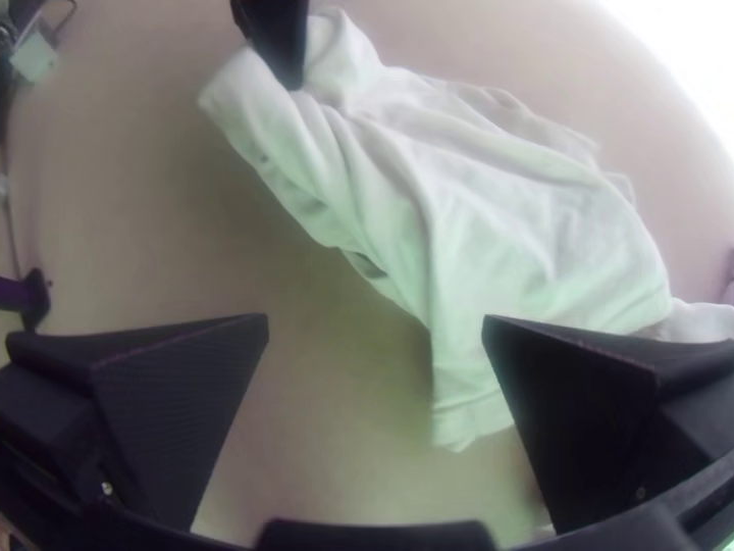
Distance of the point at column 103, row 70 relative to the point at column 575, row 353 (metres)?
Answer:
0.437m
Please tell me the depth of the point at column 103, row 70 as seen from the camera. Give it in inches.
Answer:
9.7in
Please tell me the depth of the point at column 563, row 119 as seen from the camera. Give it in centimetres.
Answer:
24.2cm
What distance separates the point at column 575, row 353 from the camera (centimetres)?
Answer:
6.0cm
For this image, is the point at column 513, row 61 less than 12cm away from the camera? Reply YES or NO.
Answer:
NO
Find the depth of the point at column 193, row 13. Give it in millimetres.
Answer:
255mm
